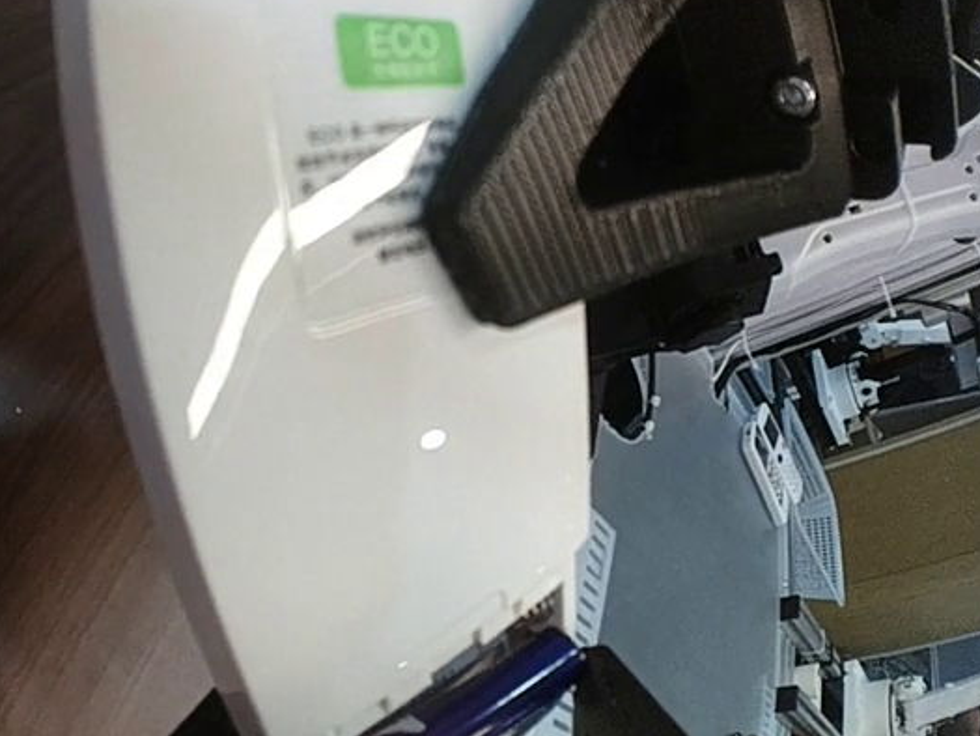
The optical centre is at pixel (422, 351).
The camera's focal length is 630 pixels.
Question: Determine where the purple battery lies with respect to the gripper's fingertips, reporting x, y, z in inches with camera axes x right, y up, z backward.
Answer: 0.1, 0.1, 0.8

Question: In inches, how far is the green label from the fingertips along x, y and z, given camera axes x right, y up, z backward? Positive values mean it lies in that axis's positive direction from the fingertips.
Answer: -0.2, 3.1, 1.7

